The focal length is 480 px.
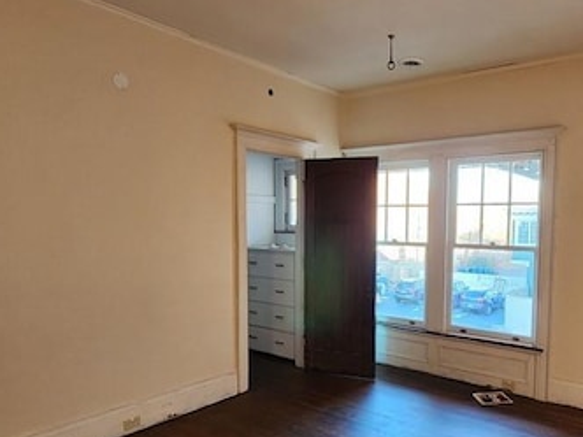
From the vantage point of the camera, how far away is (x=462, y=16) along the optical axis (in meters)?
3.09

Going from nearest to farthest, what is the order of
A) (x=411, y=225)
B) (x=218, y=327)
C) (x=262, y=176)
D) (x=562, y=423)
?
(x=562, y=423)
(x=218, y=327)
(x=411, y=225)
(x=262, y=176)

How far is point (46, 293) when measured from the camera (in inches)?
120

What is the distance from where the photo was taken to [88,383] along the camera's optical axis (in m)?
3.22

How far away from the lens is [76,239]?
10.4 feet

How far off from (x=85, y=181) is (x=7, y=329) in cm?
95

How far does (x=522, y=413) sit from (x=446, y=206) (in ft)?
6.19

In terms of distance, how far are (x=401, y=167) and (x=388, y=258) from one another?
36.6 inches

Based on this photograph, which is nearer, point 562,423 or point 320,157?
point 562,423

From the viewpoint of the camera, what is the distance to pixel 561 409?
3.45 m

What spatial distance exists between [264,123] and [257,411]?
2.38m

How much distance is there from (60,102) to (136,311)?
1.38m

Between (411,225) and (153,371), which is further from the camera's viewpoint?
(411,225)

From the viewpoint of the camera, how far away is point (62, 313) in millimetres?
3108

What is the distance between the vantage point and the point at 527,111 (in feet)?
12.6

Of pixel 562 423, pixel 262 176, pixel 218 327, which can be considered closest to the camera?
pixel 562 423

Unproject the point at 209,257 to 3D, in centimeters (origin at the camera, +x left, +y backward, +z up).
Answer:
(61, -390, -32)

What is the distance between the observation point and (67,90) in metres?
3.17

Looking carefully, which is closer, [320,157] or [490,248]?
[490,248]

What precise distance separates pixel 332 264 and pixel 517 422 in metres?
2.12

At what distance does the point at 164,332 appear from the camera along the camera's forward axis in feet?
11.9

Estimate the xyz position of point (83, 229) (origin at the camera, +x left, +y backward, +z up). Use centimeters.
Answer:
(125, -321, -8)

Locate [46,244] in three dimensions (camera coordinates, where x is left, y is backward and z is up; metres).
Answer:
(1.40, -3.05, -0.17)
